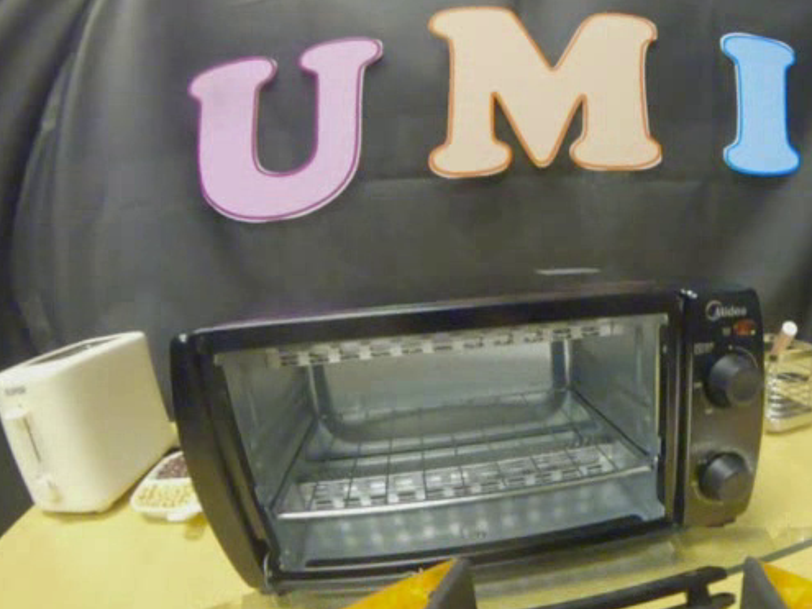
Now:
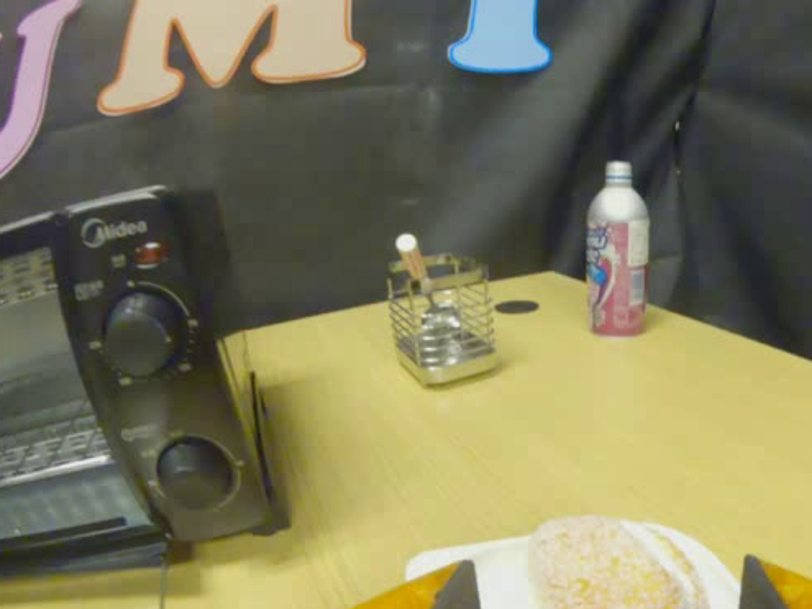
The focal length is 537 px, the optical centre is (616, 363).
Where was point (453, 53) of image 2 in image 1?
[728, 155]
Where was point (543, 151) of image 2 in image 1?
[797, 245]
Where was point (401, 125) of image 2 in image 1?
[689, 216]
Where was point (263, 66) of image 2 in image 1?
[580, 152]
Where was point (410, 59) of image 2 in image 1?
[692, 157]
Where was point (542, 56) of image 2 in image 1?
[794, 160]
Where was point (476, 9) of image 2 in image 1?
[741, 114]
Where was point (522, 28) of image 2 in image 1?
[778, 134]
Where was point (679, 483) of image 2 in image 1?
out of view
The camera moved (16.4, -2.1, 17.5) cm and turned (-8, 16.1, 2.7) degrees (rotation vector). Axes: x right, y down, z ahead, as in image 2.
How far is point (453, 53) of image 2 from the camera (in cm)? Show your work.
Match in image 1: (728, 155)
Lens distortion: too large to triangulate
Depth by eye ~ 60.3 cm
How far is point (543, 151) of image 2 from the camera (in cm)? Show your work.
Match in image 1: (797, 245)
Lens distortion: too large to triangulate
Depth by eye ~ 74.7 cm
